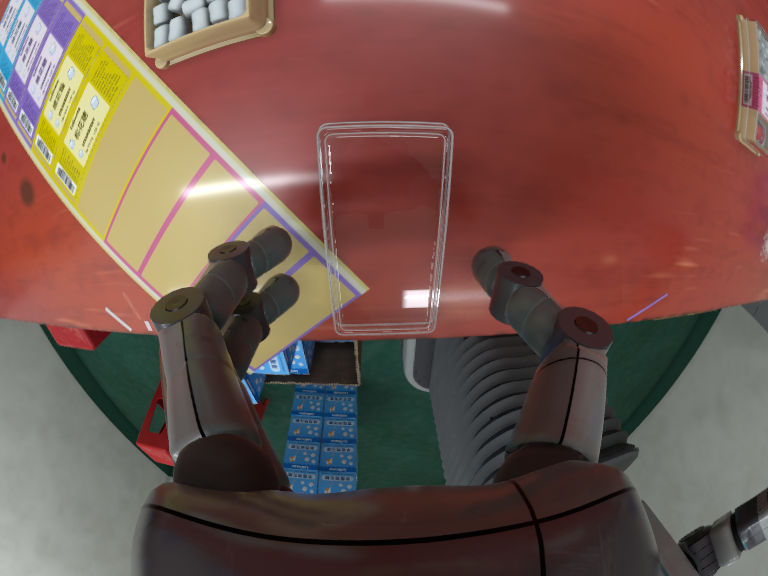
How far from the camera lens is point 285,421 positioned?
1537mm

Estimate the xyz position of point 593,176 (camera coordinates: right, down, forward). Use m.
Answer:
(0.115, -0.061, 0.131)

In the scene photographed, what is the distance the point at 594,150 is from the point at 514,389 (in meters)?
0.466

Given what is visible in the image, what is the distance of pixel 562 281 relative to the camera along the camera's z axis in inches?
6.62

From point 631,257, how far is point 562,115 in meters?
0.114

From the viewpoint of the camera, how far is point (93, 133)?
0.100m

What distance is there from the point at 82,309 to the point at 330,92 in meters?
0.264

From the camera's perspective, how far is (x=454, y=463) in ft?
1.946

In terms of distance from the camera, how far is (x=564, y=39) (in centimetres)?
9.2

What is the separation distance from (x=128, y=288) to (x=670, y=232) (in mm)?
390

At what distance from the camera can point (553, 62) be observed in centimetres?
9.9

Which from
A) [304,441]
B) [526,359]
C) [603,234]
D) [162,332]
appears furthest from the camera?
[304,441]

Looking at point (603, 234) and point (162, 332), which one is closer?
point (162, 332)

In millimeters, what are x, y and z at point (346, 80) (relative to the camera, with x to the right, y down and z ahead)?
(-16, -88, 108)

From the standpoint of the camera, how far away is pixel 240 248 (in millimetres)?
98

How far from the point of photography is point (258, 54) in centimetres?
9.7

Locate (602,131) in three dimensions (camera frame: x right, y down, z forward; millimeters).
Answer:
(116, -83, 116)

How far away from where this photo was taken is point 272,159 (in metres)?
0.125

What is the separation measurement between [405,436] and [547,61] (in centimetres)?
183.7

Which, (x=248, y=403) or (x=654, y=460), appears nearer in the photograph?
(x=248, y=403)

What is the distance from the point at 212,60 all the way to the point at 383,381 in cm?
136.2

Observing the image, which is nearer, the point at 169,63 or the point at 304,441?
the point at 169,63

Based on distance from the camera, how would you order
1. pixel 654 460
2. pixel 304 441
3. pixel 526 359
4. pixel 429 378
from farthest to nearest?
pixel 654 460
pixel 304 441
pixel 429 378
pixel 526 359
